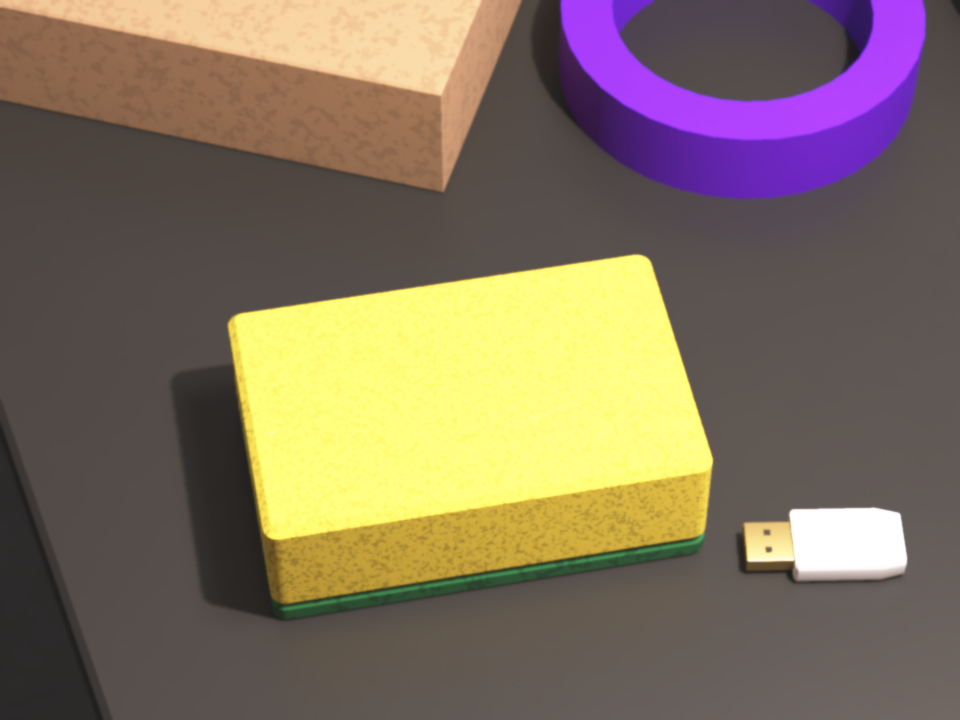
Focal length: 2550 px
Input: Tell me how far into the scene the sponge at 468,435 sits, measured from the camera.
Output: 62.5 centimeters
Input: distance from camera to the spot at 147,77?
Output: 72.6 centimeters
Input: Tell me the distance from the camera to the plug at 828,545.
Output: 64.0 centimeters
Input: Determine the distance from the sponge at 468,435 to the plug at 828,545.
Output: 9.6 centimeters
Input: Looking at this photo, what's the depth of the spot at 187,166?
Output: 73.5 centimeters
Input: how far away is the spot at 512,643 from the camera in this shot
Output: 63.1 centimeters
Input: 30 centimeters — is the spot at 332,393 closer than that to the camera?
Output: no
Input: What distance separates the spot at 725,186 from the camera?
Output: 72.3 centimeters
